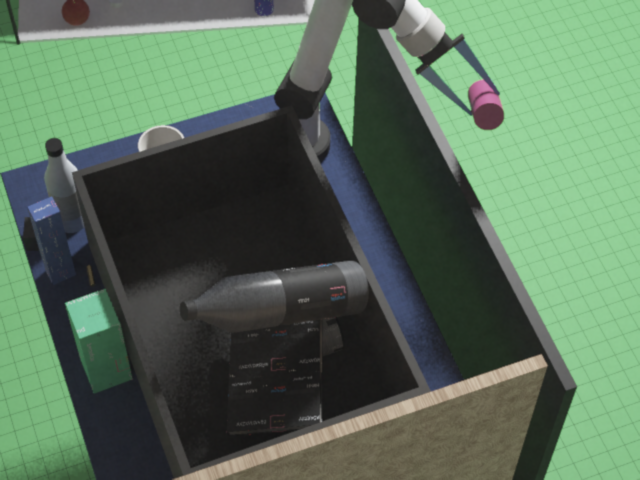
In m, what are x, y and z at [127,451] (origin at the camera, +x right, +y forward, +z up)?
(-0.321, 2.374, -0.353)

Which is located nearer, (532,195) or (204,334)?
(204,334)

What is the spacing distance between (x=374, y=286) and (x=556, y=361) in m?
0.312

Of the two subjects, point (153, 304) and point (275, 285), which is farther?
point (153, 304)

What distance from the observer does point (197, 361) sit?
2.463 metres

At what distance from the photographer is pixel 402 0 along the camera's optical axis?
225.4cm

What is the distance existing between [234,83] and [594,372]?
1.227 meters

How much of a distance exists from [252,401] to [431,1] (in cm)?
192.6

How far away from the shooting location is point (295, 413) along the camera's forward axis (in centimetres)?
230.7

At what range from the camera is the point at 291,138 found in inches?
99.12

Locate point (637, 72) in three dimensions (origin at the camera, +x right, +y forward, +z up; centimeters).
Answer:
(85.6, 383.7, 45.2)

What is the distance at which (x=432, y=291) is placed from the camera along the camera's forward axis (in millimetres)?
2783

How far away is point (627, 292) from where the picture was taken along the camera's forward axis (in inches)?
136.32

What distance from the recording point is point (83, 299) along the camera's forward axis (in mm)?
2307

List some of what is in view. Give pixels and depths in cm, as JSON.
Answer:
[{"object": "bottle", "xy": [62, 186], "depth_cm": 248.7}, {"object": "cylinder", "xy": [485, 106], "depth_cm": 234.8}]

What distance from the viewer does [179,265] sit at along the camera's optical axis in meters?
2.568

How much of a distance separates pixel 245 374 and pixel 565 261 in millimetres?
1368

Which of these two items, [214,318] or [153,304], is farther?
[153,304]
